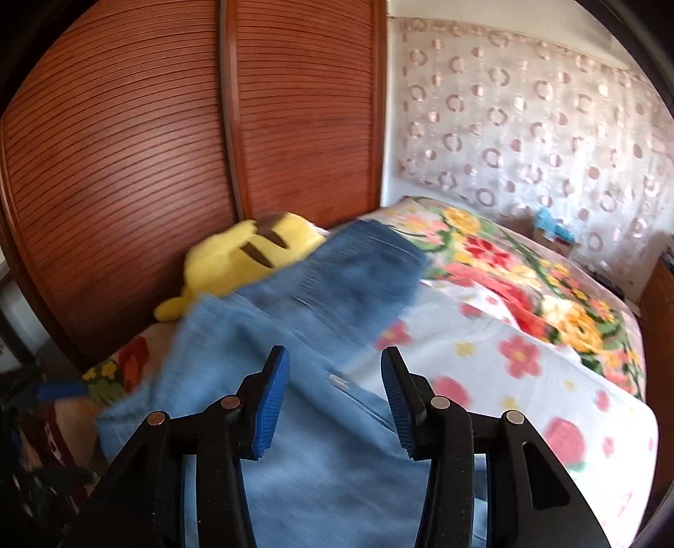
Can you tell me which is farther away, the spot at (199, 173) or the spot at (498, 194)? Use a full sentence.
=> From the camera's viewpoint, the farther of the spot at (199, 173) and the spot at (498, 194) is the spot at (498, 194).
Can you tell me which is farther away, the spot at (271, 65) or the spot at (251, 416)? Use a full sentence.
=> From the camera's viewpoint, the farther of the spot at (271, 65) and the spot at (251, 416) is the spot at (271, 65).
Can you tell me which is farther away, the spot at (332, 156) or the spot at (485, 134)? Use a full sentence.
=> From the camera's viewpoint, the farther of the spot at (332, 156) and the spot at (485, 134) is the spot at (485, 134).
the depth at the spot at (187, 161)? Use a full sentence.
=> The depth at the spot at (187, 161) is 57.4 centimeters.
